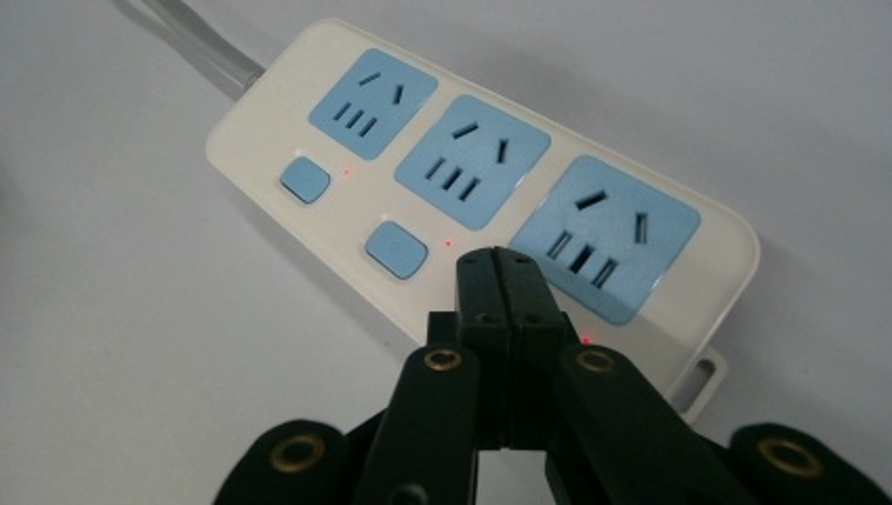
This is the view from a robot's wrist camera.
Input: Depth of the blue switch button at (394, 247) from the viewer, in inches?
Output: 4.9 inches
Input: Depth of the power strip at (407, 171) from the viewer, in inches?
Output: 5.2 inches
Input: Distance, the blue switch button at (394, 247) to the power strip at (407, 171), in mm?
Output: 23 millimetres
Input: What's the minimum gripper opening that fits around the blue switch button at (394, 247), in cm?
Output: 1.1 centimetres
